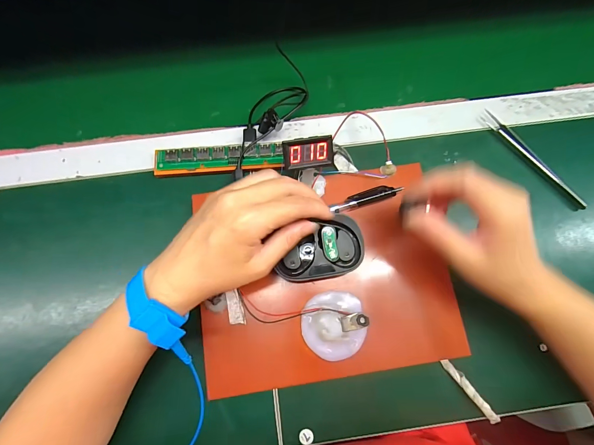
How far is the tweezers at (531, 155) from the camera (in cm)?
34.9
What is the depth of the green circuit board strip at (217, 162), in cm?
33.4
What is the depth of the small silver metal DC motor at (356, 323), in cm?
28.2
